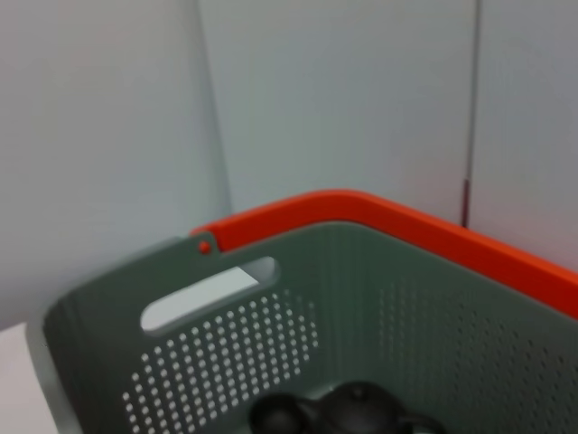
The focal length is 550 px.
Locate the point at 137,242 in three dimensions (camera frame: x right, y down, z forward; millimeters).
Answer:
(-215, 33, 752)

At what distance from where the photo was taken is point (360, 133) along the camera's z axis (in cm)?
48.1

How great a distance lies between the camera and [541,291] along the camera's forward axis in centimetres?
32.4

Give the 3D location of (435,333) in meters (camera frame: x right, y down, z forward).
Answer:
(0.104, 0.084, 0.405)

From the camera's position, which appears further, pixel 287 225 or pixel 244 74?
pixel 244 74

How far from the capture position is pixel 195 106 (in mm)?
721

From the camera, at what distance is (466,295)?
1.211 ft

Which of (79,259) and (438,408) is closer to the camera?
(438,408)

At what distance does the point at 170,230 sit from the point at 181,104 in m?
0.18

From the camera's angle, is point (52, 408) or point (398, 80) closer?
point (52, 408)

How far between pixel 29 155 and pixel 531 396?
0.57m

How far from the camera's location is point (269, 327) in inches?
17.82

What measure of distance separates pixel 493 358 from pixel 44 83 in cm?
54.2

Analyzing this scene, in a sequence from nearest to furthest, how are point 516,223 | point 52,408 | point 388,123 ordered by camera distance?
1. point 52,408
2. point 516,223
3. point 388,123

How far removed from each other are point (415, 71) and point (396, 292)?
166 millimetres

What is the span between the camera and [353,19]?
0.44 meters

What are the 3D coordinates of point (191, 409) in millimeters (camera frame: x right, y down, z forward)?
(-80, 148, 429)

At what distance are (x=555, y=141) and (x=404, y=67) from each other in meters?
0.13

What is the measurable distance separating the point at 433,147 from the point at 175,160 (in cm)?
42.2

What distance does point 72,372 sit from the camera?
33.4 centimetres

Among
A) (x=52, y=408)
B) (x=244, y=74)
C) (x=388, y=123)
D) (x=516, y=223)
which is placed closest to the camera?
(x=52, y=408)

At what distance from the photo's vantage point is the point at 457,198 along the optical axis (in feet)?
1.31

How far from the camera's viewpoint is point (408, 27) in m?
0.39
